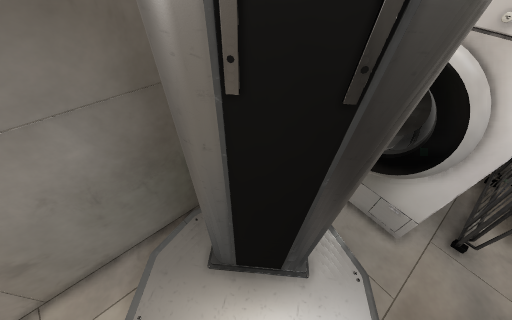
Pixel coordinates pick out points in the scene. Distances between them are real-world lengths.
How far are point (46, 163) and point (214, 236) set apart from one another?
39.3 cm

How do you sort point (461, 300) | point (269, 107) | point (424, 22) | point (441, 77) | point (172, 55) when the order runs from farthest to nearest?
point (461, 300)
point (441, 77)
point (269, 107)
point (172, 55)
point (424, 22)

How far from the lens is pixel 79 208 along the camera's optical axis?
1.856 feet

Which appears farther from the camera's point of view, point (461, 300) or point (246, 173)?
point (461, 300)

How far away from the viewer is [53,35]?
0.347 meters

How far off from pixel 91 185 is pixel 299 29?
0.632m

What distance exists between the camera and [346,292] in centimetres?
51.5

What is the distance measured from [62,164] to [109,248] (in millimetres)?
399

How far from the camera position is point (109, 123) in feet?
1.598

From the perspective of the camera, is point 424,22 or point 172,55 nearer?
point 424,22

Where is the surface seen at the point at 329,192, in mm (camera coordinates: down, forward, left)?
(40, 263, -91)

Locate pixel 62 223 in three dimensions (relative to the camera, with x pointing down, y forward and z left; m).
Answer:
(0.167, 0.559, 0.508)

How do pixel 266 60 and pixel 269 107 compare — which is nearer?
pixel 266 60

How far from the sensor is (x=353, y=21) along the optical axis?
0.127 m

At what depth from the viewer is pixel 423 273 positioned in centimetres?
79.4

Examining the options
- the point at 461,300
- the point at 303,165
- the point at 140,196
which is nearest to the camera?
the point at 303,165

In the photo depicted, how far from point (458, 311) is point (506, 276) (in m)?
0.279

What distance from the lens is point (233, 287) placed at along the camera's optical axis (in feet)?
1.679

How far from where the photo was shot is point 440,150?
0.565 meters

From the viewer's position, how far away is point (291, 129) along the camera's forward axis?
193 mm

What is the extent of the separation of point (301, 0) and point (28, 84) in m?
0.479

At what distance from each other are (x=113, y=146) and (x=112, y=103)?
115 millimetres

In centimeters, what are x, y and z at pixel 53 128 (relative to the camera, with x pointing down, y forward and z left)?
(-6.3, 42.3, 40.2)
